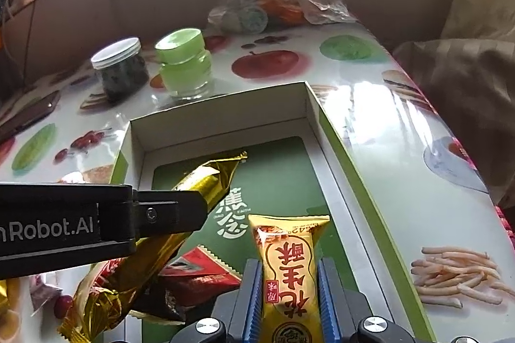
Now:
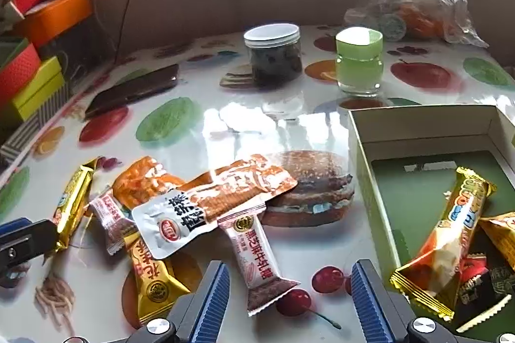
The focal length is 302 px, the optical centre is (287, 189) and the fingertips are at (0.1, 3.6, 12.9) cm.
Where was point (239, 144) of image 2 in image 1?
[70, 165]
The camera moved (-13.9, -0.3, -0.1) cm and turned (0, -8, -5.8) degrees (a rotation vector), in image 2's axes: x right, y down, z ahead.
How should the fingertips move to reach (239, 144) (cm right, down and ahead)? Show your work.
Same point in image 1: (70, 165)
Lens distortion: too large to triangulate
Estimated depth: about 28.3 cm
Right of the camera = (x - centre x) * depth / focal length = (239 - 287) * 28.3 / 302 = -4.5 cm
Down from the camera = (y - centre y) * depth / focal length = (144 - 189) * 28.3 / 302 = -4.2 cm
From the fingertips = (right, down, depth) - fingertips = (-4.5, -4.2, 28.3) - (0.1, 3.6, 12.9) = (-4.6, -7.8, 15.4) cm
If I closed now, would that point be between the fingertips? no
